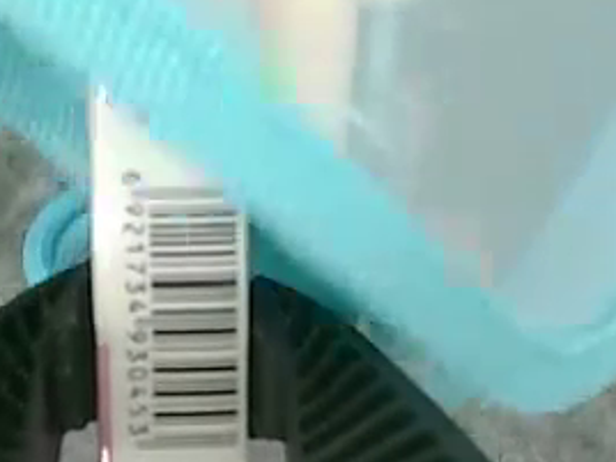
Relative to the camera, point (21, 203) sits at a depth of 21.7 centimeters.
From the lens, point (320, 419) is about 10.8 centimeters away.
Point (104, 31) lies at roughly 9.4 centimeters from the camera.
